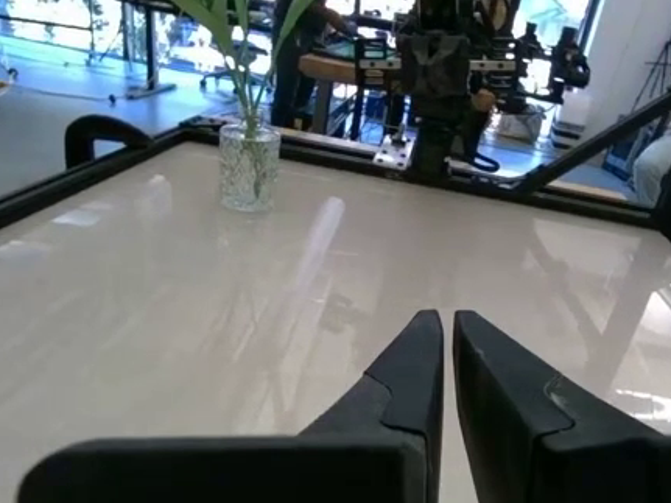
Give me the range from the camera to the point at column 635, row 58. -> Close to 399.8 centimeters.
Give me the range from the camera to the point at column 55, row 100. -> Close to 389.8 centimeters.
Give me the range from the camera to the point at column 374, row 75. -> Close to 56.5 centimeters.
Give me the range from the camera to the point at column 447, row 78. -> Close to 51.5 centimeters.
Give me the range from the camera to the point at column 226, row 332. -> Close to 37.8 centimeters.
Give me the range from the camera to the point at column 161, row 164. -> Close to 67.9 centimeters.
